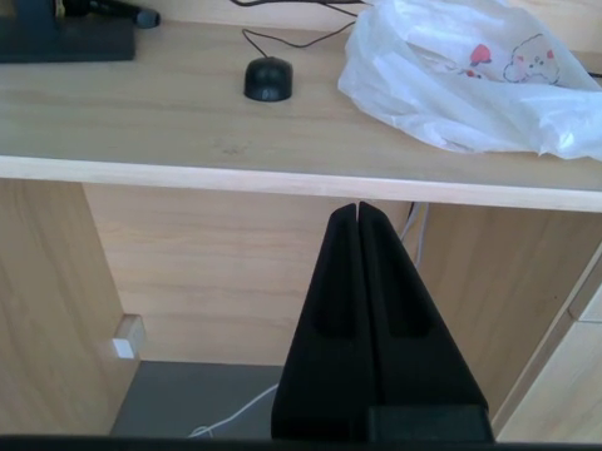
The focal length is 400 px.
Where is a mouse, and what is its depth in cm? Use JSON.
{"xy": [269, 73], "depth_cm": 42.0}
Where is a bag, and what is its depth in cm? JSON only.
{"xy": [417, 75], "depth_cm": 35.1}
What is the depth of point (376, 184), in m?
0.293
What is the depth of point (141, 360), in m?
1.215
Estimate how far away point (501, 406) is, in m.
0.514
